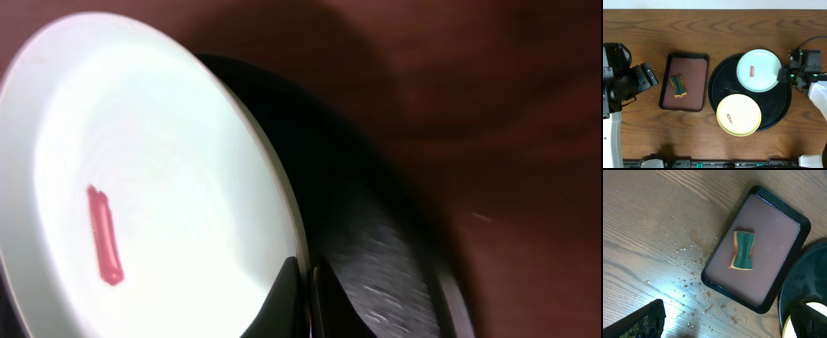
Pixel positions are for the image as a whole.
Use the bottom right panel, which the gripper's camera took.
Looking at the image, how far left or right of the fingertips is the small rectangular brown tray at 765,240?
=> right 0.098 m
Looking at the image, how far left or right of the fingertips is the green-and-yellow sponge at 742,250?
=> right 0.034 m
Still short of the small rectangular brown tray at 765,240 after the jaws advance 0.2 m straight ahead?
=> yes
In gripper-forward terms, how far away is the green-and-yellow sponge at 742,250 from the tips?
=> approximately 0.264 m
